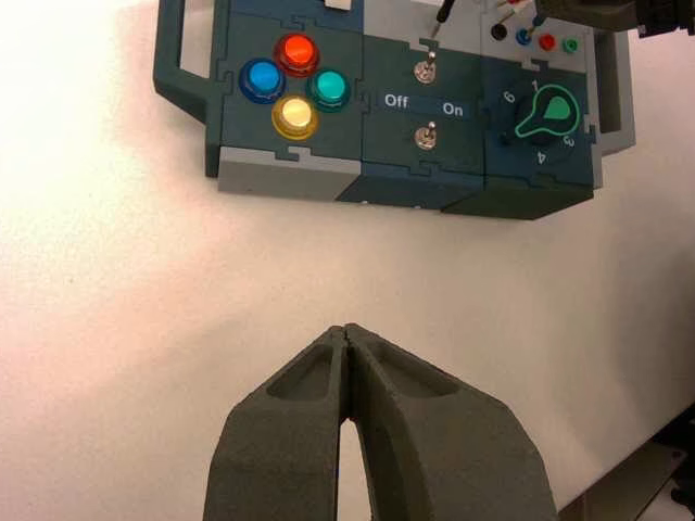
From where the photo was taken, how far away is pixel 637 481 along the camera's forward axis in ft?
1.54

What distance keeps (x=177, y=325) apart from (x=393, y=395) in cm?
31.3

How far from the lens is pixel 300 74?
1.089 feet

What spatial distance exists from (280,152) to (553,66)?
0.805 ft

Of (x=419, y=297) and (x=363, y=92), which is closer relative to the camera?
(x=363, y=92)

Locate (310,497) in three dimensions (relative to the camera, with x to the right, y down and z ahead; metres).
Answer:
(-0.006, 0.035, 0.068)

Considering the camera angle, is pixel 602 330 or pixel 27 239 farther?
pixel 602 330

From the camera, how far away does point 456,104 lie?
1.213 feet

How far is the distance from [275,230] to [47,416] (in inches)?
8.86

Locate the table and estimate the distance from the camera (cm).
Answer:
(103, 272), 35.5 cm

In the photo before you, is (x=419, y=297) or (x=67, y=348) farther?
(x=419, y=297)

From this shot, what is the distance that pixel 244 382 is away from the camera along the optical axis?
376 millimetres

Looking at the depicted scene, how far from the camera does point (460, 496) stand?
70 millimetres

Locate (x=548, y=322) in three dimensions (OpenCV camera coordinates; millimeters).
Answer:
(193, 60, 467)

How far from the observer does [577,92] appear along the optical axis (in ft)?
1.32

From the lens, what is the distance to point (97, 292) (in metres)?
0.35

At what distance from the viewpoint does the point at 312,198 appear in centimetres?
39.8

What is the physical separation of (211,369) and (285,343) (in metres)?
0.06
